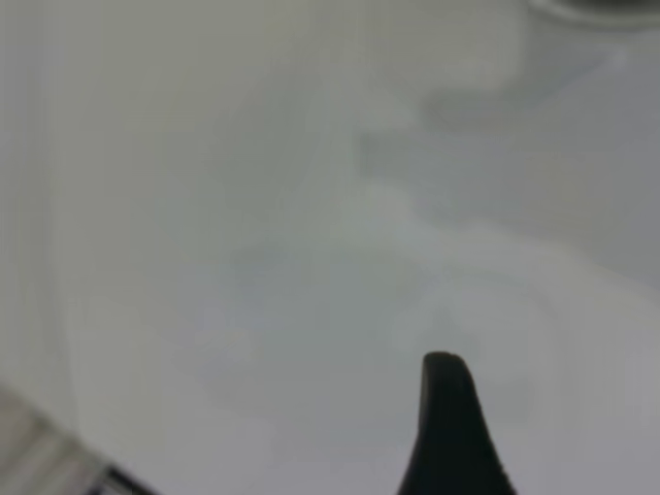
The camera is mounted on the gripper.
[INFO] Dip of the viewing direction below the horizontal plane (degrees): 58
